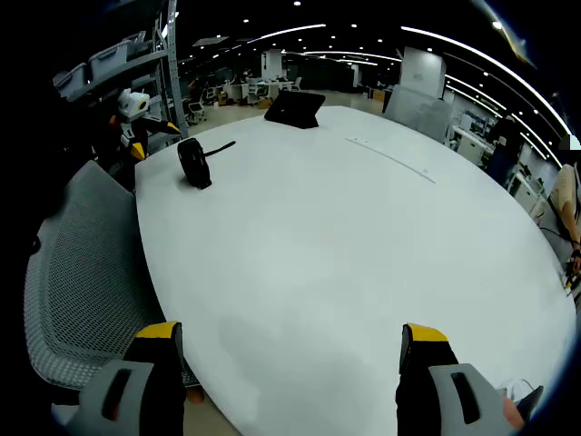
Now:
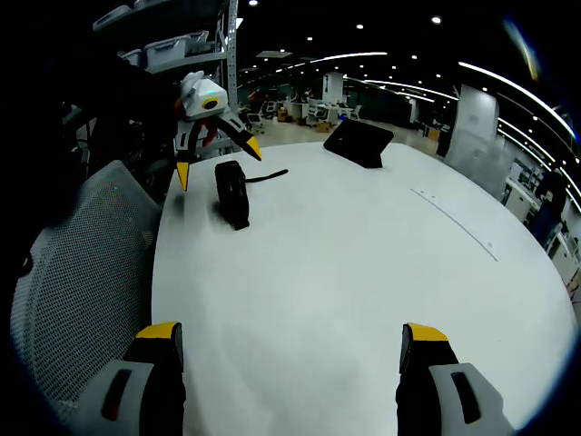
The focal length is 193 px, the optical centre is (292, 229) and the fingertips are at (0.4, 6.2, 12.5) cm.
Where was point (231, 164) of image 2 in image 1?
[190, 141]
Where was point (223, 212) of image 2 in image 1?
[189, 179]
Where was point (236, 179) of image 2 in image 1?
[196, 150]
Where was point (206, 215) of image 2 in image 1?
[175, 186]
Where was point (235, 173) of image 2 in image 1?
[195, 147]
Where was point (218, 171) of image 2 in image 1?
[180, 148]
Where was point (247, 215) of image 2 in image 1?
[210, 176]
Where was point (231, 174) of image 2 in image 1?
[192, 148]
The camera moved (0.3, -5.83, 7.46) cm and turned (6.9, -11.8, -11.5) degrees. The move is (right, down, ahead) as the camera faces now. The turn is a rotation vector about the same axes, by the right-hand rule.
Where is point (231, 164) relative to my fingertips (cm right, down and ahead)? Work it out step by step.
In image 1: (190, 141)
Lens distortion: too large to triangulate
Depth by eye ≈ 28.9 cm
Right of the camera ≈ -10.0 cm
Down from the camera ≈ -10.5 cm
From the fingertips = (right, down, depth) − fingertips = (-10.0, -10.5, 28.9) − (0.4, 6.2, 12.5) = (-10.4, -16.7, 16.4) cm
Between the fingers? no
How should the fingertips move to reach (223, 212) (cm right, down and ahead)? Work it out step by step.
In image 1: (189, 179)
Lens distortion: too large to triangulate
Depth by eye ≈ 30.1 cm
Right of the camera ≈ -11.3 cm
Down from the camera ≈ -2.9 cm
From the fingertips = (right, down, depth) − fingertips = (-11.3, -2.9, 30.1) − (0.4, 6.2, 12.5) = (-11.7, -9.1, 17.6) cm
Between the fingers? no
